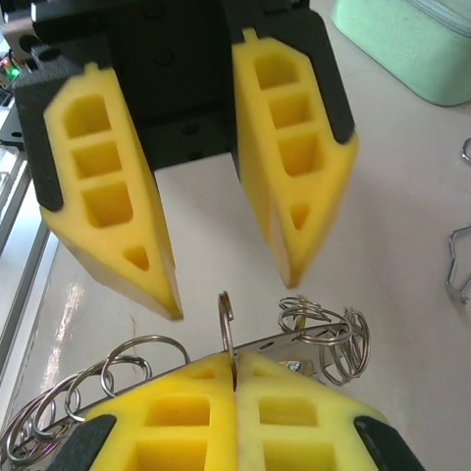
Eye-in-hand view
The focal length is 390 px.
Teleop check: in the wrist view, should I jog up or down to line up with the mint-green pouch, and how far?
Up 6.5 centimeters
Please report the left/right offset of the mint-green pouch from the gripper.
Right 22.8 centimeters
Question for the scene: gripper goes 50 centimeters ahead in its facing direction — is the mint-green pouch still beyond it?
No
